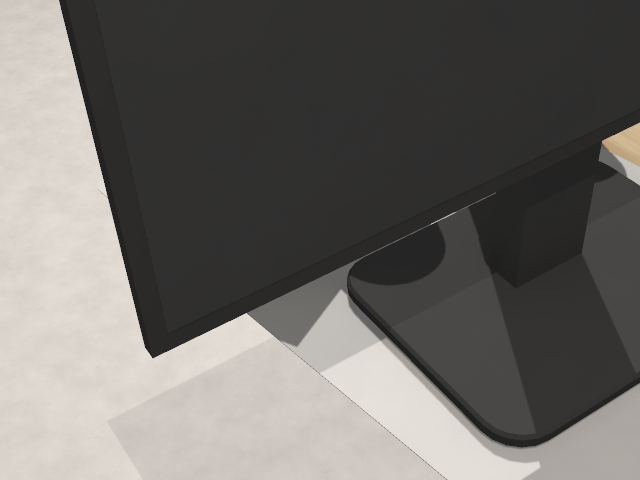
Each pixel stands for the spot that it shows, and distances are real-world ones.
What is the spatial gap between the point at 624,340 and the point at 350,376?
158mm

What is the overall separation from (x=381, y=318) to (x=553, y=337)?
10.0cm

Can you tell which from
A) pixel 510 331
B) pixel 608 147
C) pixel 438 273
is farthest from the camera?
pixel 608 147

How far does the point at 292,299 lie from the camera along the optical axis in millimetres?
593

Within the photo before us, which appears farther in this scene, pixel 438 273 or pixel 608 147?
pixel 608 147

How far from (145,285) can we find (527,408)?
0.23 m

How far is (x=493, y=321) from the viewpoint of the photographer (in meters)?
0.56

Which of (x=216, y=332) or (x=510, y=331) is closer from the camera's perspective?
(x=510, y=331)

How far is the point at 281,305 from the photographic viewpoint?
1.934 ft

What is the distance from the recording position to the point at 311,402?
1.70 m

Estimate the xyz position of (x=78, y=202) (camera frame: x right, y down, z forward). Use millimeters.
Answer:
(-553, -86, 2168)

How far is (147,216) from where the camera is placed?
1.219 feet

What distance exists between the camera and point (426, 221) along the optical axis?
0.47m

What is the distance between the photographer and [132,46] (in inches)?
12.86

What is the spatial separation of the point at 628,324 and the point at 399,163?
20.0 centimetres

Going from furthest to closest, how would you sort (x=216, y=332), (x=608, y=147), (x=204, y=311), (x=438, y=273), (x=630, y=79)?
(x=216, y=332) → (x=608, y=147) → (x=438, y=273) → (x=630, y=79) → (x=204, y=311)

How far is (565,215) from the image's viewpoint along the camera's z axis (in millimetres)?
563

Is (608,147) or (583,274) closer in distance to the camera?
(583,274)

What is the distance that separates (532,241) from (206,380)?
1264 mm

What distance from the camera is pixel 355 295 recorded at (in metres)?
0.58

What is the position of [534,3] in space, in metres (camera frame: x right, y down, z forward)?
(0.097, -0.107, 0.430)

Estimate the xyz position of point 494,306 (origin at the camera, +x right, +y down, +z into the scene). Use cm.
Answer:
(10.4, 4.0, 56.6)

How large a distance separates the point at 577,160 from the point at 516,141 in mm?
75
